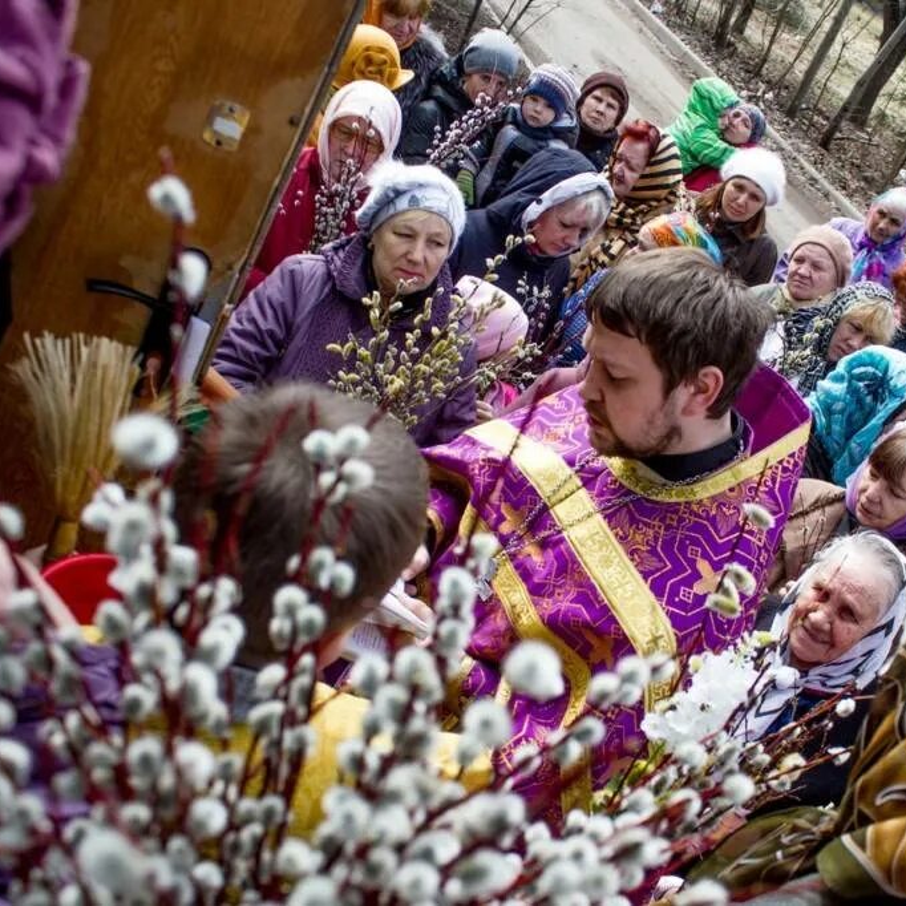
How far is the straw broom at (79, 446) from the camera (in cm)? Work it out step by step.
Edge pixels: (26, 333), (68, 554)
True size ≈ 34.0 cm
Apparent size = √((68 − 26)² + (554 − 333)²) = 225 px
Focal length ≈ 990 px
Distance = focal length × true size ÷ apparent size = 990 × 34.0 ÷ 225 = 149.6 cm
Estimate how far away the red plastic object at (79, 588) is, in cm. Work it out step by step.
Edge pixels: (42, 570), (114, 569)
True size ≈ 10.2 cm
Apparent size = √((114 − 42)² + (570 − 569)²) = 72 px
Distance = focal length × true size ÷ apparent size = 990 × 10.2 ÷ 72 = 140.2 cm
